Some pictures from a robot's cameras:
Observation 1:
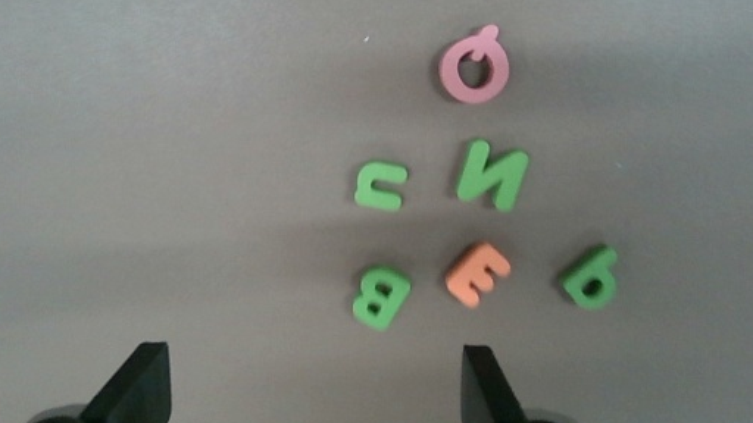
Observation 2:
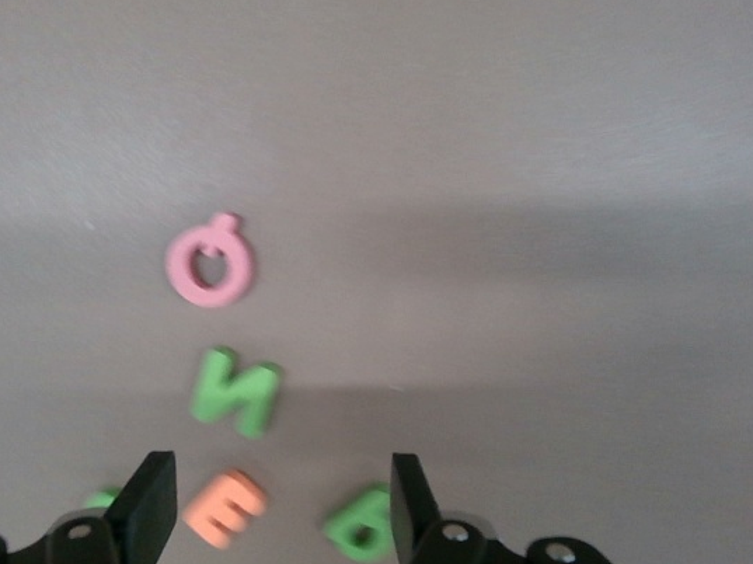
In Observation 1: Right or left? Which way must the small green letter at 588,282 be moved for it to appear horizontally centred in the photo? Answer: left
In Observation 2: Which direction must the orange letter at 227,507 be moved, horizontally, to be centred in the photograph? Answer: right
